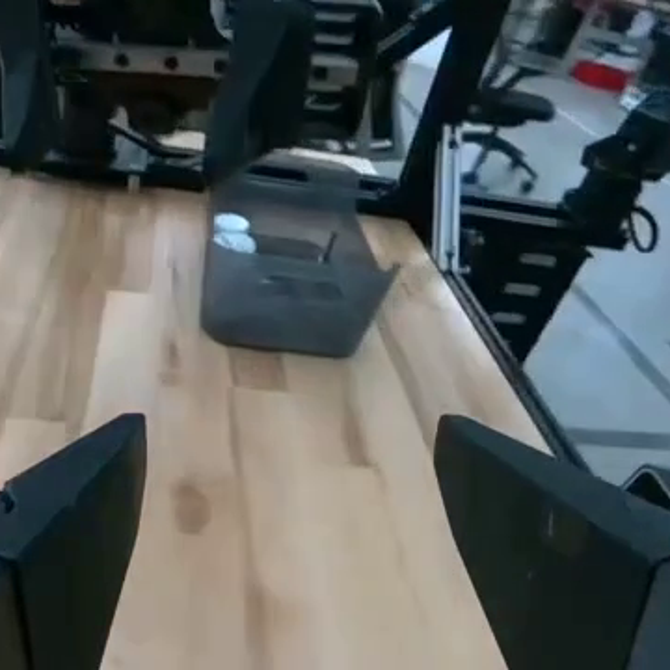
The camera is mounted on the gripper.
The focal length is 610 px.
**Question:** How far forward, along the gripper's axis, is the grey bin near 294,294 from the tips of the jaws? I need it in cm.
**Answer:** The grey bin near 294,294: 31.0 cm.

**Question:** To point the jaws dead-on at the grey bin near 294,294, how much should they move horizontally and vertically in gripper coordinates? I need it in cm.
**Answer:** You'd move 2.1 cm right and 5.9 cm down.

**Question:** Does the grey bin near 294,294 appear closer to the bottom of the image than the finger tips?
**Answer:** No.

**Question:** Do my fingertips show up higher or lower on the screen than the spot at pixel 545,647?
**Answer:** In the picture, the fingertips appear higher than the spot at pixel 545,647.

